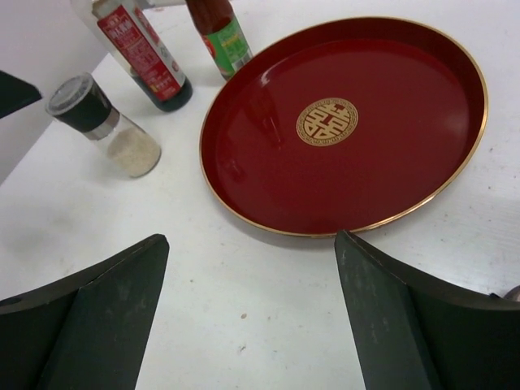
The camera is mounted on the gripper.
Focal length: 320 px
[request] Is the plate small enough across to fit a 200 mm opening? True or false?
[reply] False
[request] I'm wondering whether the gold emblem is less wide than 40 mm. True or false?
[reply] False
[request] how far is the plate near column 354, row 118 from the gold emblem near column 329, row 119 in real life
(Unit: mm)
[reply] 28
